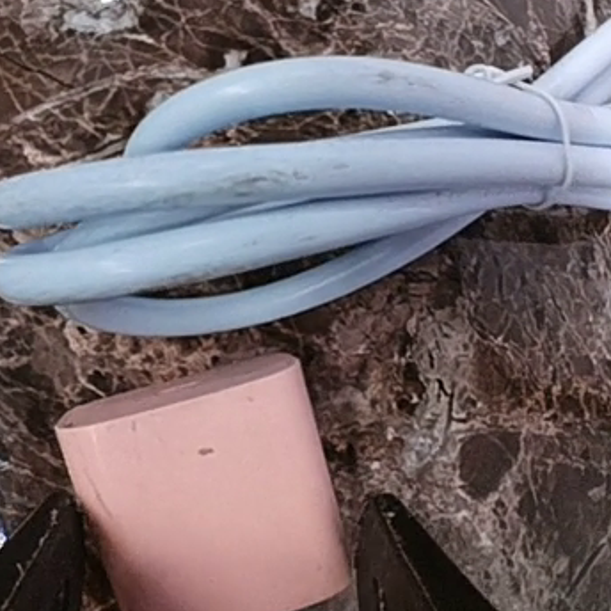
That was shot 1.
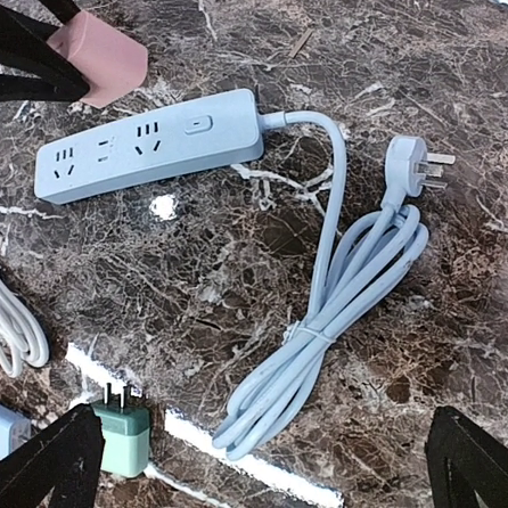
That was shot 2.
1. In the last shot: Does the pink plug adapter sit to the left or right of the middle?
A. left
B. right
A
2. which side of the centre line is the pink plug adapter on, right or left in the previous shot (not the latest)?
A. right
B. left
B
